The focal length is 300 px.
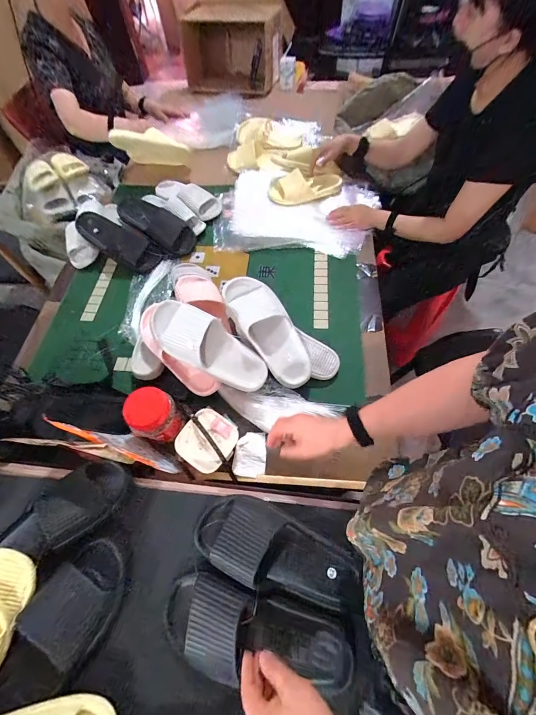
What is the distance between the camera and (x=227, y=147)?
122.1 centimetres

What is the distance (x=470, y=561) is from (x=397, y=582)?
0.147 meters

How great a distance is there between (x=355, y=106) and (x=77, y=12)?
1058mm

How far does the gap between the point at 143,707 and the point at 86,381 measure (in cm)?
61.2

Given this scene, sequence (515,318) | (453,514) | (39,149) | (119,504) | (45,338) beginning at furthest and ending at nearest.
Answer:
(515,318) → (39,149) → (45,338) → (119,504) → (453,514)

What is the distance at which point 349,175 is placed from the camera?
3.534 ft

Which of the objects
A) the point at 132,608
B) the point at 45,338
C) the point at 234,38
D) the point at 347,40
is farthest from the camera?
the point at 347,40

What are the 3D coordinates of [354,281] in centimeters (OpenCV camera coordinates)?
(25.2, -22.3, 89.1)

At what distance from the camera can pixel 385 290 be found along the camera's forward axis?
4.305ft

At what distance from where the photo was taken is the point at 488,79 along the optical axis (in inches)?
27.58

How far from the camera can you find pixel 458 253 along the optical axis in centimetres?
109.1

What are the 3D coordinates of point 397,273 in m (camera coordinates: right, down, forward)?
(0.513, -0.333, 1.208)

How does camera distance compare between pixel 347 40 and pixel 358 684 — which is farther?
pixel 347 40

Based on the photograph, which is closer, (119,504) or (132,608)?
(132,608)

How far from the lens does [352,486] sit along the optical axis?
623 mm

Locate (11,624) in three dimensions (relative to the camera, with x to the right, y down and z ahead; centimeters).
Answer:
(-35.3, 36.8, 41.9)

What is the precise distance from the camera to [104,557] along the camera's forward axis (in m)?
0.486

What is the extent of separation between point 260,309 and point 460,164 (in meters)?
0.988

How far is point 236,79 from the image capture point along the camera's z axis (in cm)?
169.1

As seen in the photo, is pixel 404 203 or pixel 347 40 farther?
pixel 347 40

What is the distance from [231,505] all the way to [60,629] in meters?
0.279

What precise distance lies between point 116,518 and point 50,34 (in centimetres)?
146.3

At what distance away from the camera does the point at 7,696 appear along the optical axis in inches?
16.08
